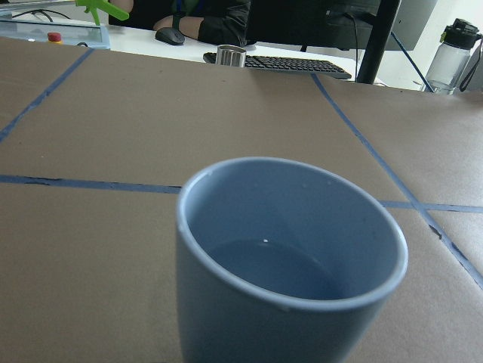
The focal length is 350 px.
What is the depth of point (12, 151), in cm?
31.2
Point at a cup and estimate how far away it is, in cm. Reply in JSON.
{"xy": [292, 259], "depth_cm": 17.1}
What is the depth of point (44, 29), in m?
0.921
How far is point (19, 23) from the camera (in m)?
0.939
